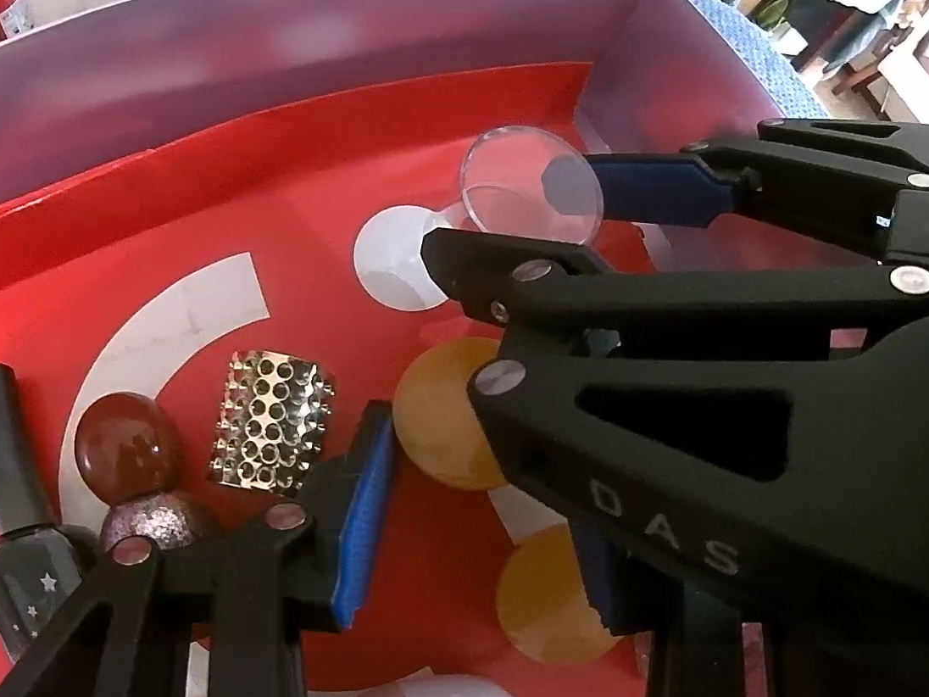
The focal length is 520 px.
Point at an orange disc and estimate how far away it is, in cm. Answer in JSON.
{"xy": [442, 437], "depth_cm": 10.6}
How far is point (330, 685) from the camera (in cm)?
9.1
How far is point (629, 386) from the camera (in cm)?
6.9
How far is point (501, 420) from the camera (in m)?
0.075
